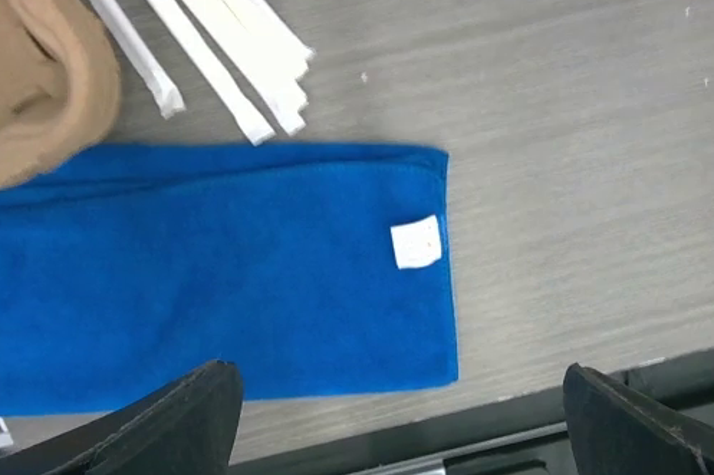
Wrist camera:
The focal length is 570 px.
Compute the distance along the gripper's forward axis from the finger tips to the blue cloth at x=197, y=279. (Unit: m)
0.136 m

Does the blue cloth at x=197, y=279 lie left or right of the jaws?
Left

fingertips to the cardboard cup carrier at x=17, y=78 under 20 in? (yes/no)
Yes

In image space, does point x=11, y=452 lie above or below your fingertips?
Below

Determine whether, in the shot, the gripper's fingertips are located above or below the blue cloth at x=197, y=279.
Below

